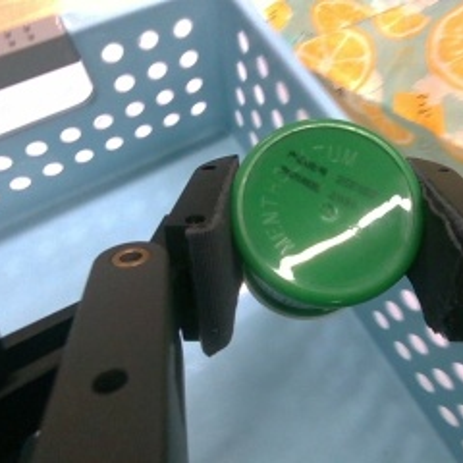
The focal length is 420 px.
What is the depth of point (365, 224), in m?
0.083
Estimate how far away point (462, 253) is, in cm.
7.2
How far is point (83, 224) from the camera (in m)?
0.202
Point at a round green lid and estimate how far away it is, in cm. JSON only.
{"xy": [325, 203], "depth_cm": 8.3}
